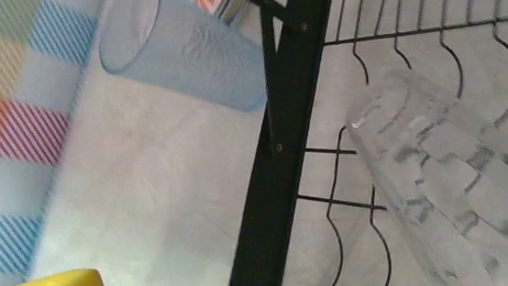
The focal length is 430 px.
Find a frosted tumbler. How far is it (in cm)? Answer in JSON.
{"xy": [158, 41], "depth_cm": 31.2}
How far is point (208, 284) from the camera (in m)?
0.41
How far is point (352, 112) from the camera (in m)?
0.35
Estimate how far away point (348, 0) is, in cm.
38.2
